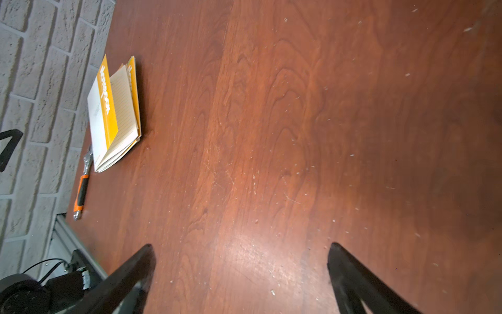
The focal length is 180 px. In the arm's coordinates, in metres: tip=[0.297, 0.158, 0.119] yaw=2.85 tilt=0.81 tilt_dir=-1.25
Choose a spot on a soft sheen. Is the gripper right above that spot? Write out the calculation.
Soft sheen: pixel (110, 118)
Where the gripper would land: (299, 221)
Error right in the picture ≈ -0.364 m
Error up in the picture ≈ 0.163 m
Picture right, in the arm's axes = (cos(yaw), sin(yaw)) = (cos(2.85), sin(2.85)) = (-0.958, 0.287)
Picture up, in the arm's axes = (-sin(yaw), cos(yaw)) = (-0.287, -0.958)
Move = error right × picture right + error up × picture up = -0.364 × (-0.958, 0.287) + 0.163 × (-0.287, -0.958) = (0.302, -0.261) m
Target = tip + move = (0.297, 0.158) + (0.302, -0.261) = (0.599, -0.103) m
Length of the move = √(0.302² + (-0.261)²) = 0.399 m
Lined up (within 0.02 m)? 0.399 ≥ 0.02, so no
